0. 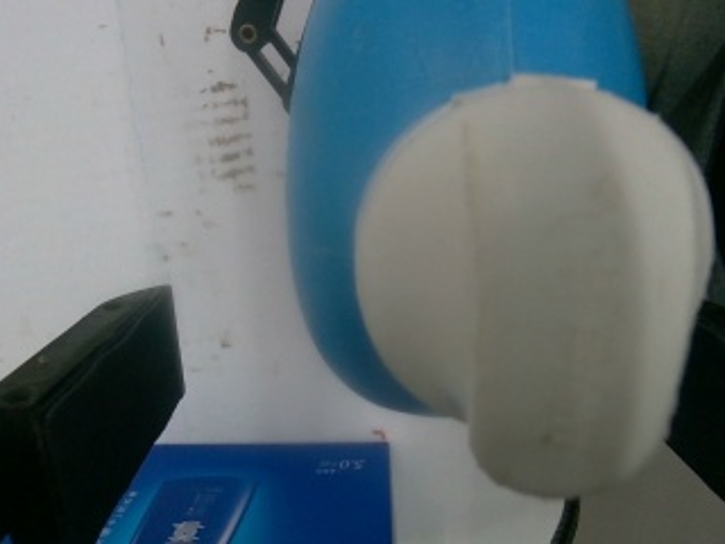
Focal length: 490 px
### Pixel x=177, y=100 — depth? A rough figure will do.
That's 13 inches.

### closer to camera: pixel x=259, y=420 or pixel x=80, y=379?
Pixel x=80, y=379 is closest.

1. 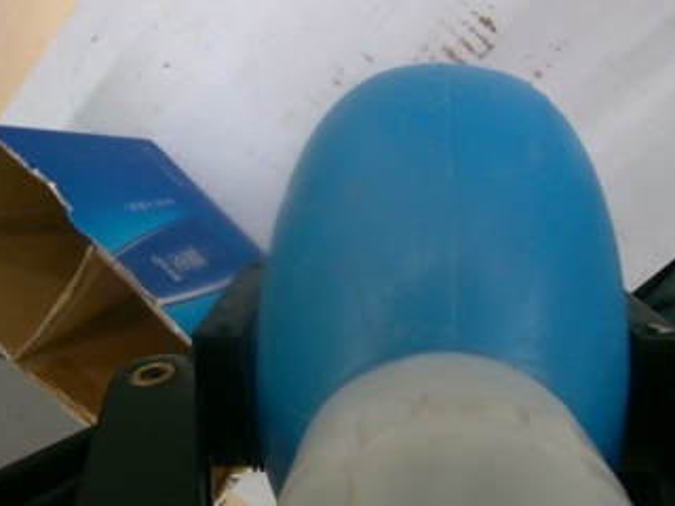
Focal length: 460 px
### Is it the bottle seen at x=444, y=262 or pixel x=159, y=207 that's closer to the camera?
the bottle seen at x=444, y=262

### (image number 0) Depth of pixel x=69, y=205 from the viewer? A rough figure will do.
I'd say 13 inches.

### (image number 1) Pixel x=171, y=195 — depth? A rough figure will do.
Close to 15 inches.

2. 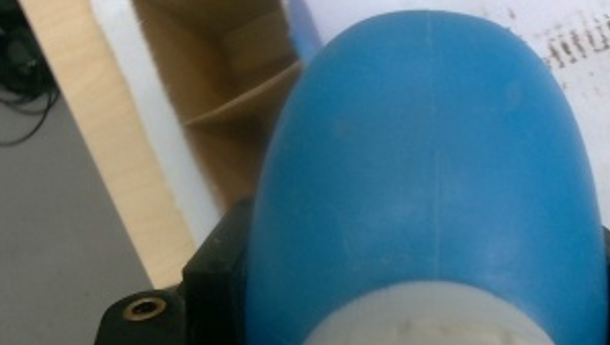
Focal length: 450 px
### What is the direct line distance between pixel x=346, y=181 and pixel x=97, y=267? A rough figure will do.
Looks like 57 inches.

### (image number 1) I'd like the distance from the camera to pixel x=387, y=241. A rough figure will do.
I'd estimate 3 inches.

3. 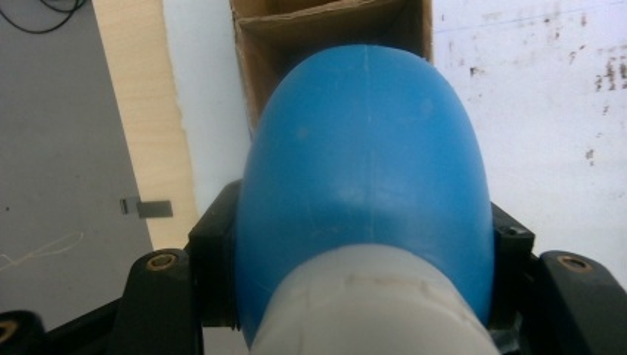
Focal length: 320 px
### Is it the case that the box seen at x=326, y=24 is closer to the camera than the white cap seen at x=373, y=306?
no

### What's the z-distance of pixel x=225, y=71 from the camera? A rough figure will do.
Somewhere near 13 inches.

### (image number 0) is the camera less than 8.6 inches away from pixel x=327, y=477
no

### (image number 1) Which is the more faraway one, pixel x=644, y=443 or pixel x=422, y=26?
Pixel x=422, y=26 is the more distant one.

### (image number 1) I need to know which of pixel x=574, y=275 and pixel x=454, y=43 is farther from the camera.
Farther: pixel x=454, y=43

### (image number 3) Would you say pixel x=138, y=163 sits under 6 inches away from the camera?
no

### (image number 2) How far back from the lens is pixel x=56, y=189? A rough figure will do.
It's roughly 53 inches from the lens.

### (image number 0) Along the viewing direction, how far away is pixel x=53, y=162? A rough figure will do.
13 inches or so.

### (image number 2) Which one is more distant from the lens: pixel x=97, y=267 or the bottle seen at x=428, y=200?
The more distant is pixel x=97, y=267.

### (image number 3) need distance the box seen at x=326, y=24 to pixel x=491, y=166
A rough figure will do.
I'd say 9 inches.

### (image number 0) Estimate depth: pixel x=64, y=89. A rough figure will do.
Pixel x=64, y=89 sits about 13 inches away.

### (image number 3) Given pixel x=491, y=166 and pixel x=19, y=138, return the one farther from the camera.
Probably pixel x=19, y=138.

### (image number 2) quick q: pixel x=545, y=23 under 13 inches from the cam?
no

